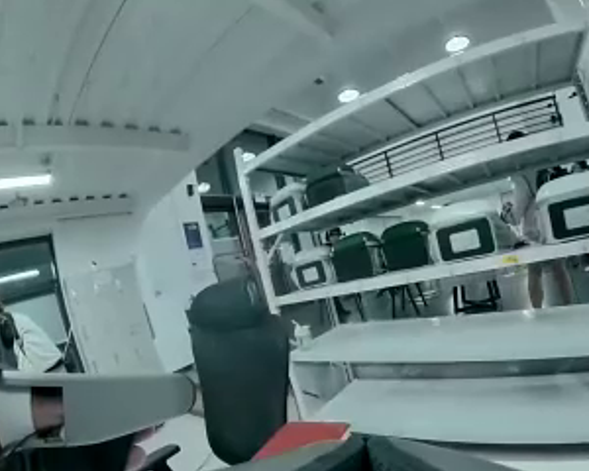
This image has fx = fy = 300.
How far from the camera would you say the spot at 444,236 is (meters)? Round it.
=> 1.11 m
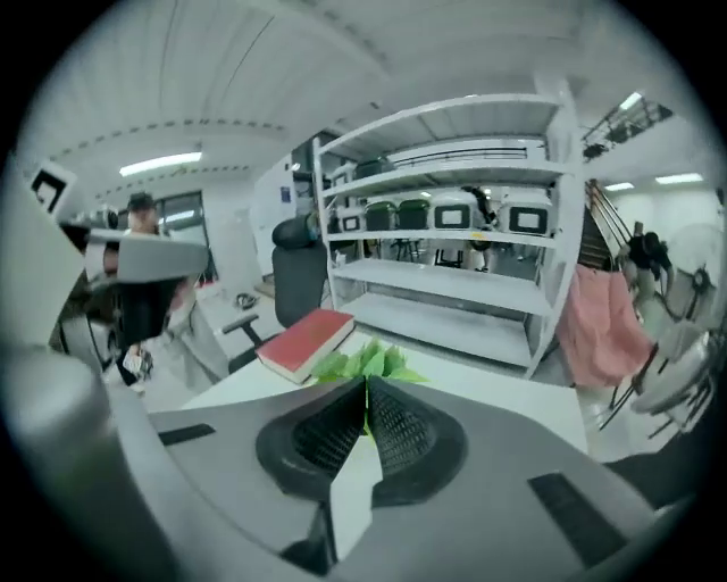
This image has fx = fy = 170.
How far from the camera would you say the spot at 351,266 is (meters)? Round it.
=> 1.92 m
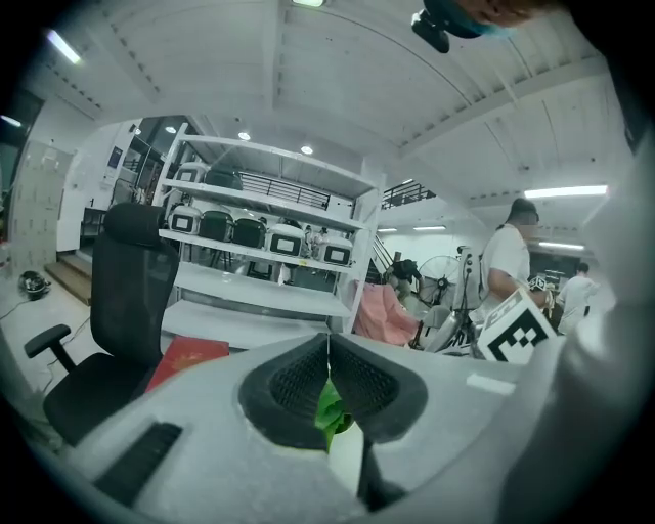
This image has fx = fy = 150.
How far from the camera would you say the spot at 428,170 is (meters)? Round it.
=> 2.15 m
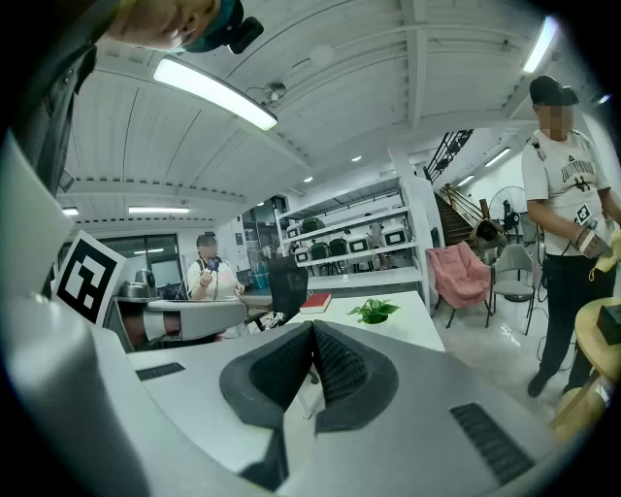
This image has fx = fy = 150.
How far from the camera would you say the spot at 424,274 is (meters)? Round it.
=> 1.46 m
